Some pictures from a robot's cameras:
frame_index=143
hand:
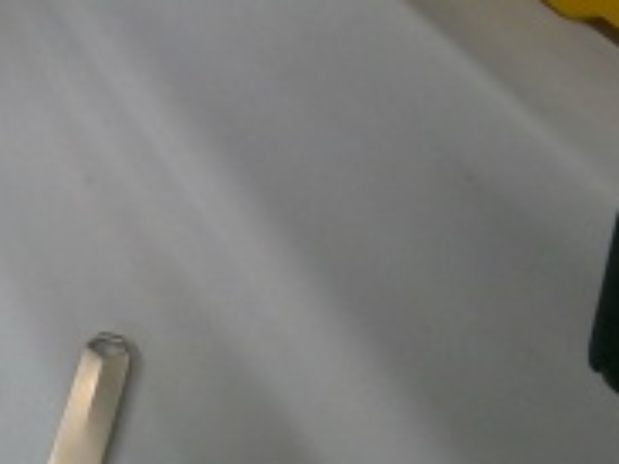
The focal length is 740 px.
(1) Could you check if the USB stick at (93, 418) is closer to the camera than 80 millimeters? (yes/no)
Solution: no
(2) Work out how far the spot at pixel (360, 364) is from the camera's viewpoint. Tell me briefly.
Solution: The spot at pixel (360, 364) sits about 184 millimeters away.
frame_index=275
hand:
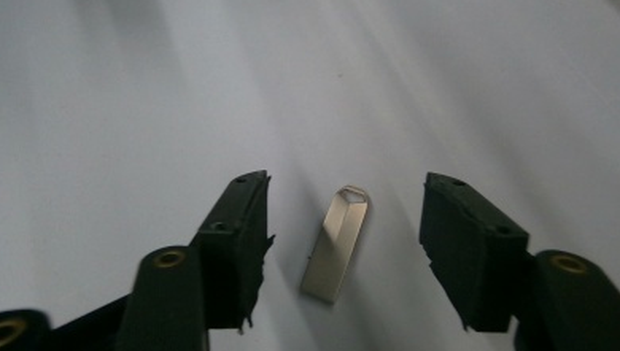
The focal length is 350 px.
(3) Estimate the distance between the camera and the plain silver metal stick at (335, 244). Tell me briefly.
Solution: That's 116 millimeters.
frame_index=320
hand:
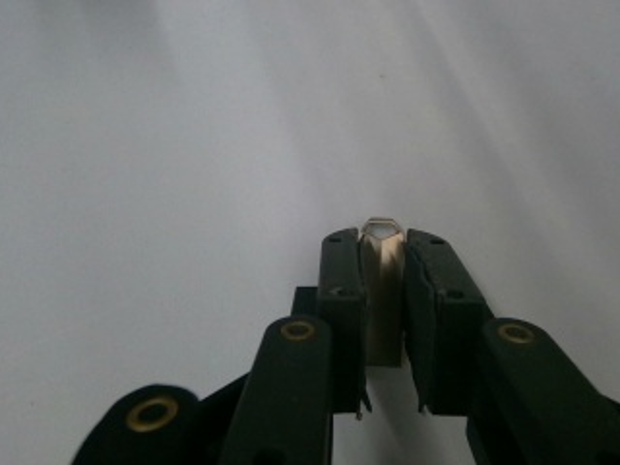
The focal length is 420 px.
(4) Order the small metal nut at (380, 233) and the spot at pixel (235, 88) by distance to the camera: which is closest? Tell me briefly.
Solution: The small metal nut at (380, 233) is closer.
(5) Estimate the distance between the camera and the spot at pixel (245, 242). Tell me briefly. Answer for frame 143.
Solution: Roughly 198 millimeters from the viewpoint.
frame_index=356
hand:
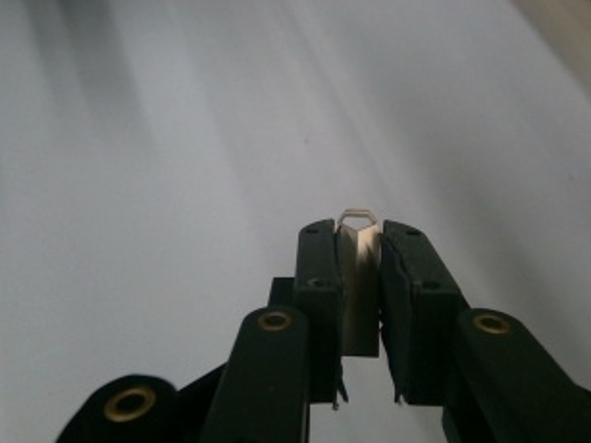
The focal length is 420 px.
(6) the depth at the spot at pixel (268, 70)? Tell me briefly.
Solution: It's roughly 192 millimeters from the lens.
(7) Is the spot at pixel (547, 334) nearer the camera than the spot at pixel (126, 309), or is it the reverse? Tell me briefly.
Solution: Closer: the spot at pixel (547, 334)
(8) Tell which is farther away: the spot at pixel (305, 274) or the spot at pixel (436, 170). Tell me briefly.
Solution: The spot at pixel (436, 170).
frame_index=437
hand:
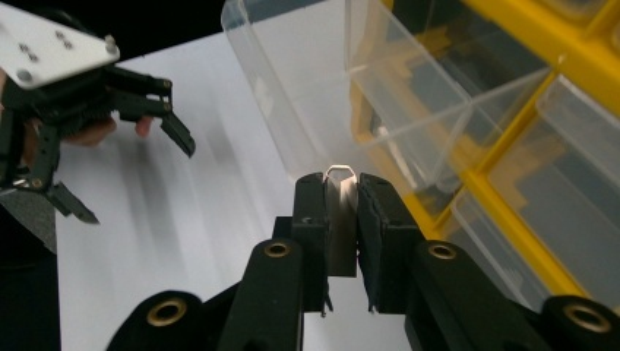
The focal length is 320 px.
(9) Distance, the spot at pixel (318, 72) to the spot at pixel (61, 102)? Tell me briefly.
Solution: About 199 millimeters, straight-line.
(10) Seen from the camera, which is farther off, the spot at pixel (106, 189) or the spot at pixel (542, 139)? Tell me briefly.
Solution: I'd go with the spot at pixel (106, 189).
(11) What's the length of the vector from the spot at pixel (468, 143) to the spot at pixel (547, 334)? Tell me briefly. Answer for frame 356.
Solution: Approximately 78 millimeters.
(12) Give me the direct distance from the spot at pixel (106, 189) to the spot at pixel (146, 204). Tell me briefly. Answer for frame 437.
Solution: Straight line: 54 millimeters.
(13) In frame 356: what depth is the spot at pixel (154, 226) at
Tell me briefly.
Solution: It's 168 millimeters away.
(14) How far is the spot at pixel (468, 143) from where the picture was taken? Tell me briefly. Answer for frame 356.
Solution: Approximately 167 millimeters.
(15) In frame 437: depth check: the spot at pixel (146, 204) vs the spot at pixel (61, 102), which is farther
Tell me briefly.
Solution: I'd go with the spot at pixel (146, 204).
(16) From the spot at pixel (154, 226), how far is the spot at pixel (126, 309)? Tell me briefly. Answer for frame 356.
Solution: Roughly 33 millimeters.
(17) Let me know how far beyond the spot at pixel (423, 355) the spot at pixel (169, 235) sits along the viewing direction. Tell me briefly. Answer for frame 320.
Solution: 48 millimeters more distance.
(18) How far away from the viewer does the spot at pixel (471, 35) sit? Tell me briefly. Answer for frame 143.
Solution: Maybe 236 millimeters.
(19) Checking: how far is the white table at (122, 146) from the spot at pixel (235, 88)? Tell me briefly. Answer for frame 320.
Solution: roughly 39 millimeters
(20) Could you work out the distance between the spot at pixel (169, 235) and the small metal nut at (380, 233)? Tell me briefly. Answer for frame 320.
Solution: ~62 millimeters
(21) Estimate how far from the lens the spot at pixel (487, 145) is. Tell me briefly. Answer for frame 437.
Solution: About 172 millimeters from the camera.
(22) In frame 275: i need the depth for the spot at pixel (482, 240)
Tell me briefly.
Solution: Looks like 67 millimeters.
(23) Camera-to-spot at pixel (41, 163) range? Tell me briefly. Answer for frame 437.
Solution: That's 230 millimeters.
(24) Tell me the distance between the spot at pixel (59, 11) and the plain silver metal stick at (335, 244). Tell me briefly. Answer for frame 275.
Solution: Best guess: 175 millimeters.
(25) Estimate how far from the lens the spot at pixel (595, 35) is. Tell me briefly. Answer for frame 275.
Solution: Maybe 138 millimeters.
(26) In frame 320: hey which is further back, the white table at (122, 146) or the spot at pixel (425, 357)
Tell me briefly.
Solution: Looks like the white table at (122, 146).
